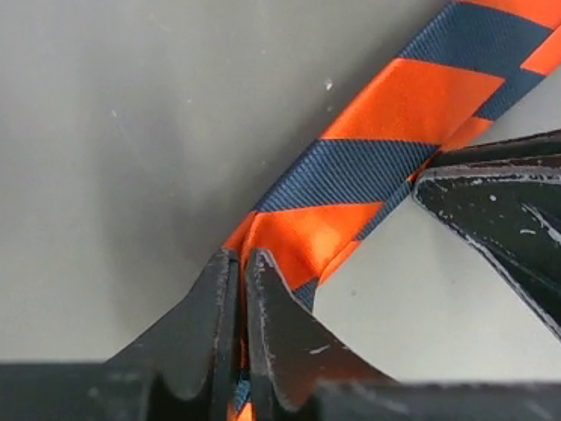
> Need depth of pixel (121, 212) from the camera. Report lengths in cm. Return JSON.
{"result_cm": 15.5}
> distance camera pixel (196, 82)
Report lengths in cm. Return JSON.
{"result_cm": 15.7}
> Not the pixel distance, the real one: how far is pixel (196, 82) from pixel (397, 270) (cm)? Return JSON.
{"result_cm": 9.2}
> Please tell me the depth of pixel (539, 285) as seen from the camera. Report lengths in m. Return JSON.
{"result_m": 0.166}
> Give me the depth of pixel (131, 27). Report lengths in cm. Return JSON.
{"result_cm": 14.7}
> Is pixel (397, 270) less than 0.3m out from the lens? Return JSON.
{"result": true}
